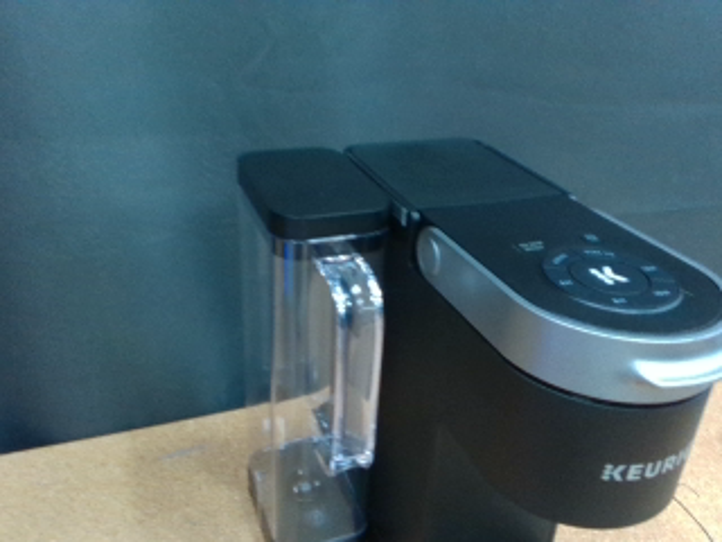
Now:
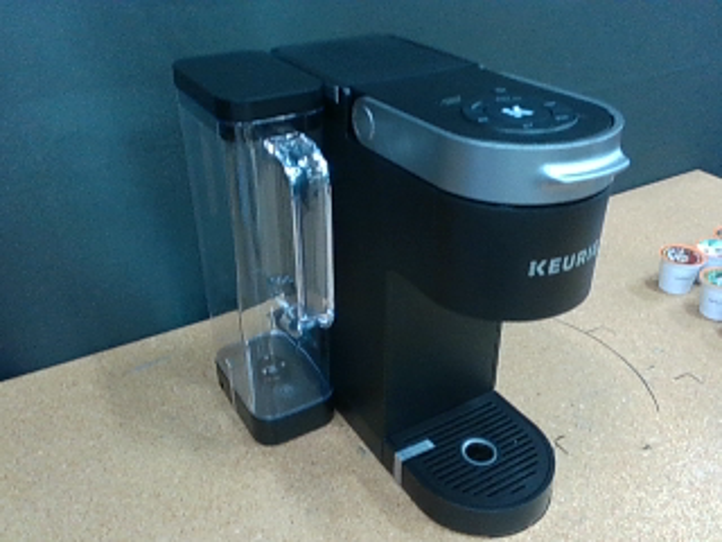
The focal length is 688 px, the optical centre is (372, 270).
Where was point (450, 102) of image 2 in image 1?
[529, 249]
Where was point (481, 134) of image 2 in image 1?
[560, 307]
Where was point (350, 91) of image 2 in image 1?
[419, 216]
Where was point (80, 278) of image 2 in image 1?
[124, 352]
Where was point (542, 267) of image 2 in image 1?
[619, 472]
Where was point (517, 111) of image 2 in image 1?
[608, 275]
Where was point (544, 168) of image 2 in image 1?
[635, 364]
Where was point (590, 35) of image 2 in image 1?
[705, 145]
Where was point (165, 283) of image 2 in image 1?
[211, 364]
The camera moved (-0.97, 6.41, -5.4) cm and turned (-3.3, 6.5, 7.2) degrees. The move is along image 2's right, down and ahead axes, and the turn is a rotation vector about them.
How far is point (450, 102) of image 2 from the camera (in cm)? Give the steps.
In image 1: (529, 249)
Lens distortion: small
Corrected for the turn = (529, 249) rotated by (3.3, -6.5, -7.2) degrees = (443, 196)
Disparity in y = 196 − 102 = 94 px
Pixels from centre = 196 − 270 = -74 px
Depth = (focal length × move down − pixels from centre × move ahead) ÷ disparity = (688 × 6.41 − (-74) × (-5.4)) ÷ 94 = (4410.08 − 399.6) ÷ 94 = 4010.48 ÷ 94 = 42.7 cm
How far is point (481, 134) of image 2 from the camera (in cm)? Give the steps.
In image 1: (560, 307)
Lens distortion: small
Corrected for the turn = (560, 307) rotated by (3.3, -6.5, -7.2) degrees = (479, 249)
Disparity in y = 249 − 134 = 115 px
Pixels from centre = 249 − 270 = -21 px
Depth = (focal length × move down − pixels from centre × move ahead) ÷ disparity = (688 × 6.41 − (-21) × (-5.4)) ÷ 115 = (4410.08 − 113.4) ÷ 115 = 4296.68 ÷ 115 = 37.4 cm
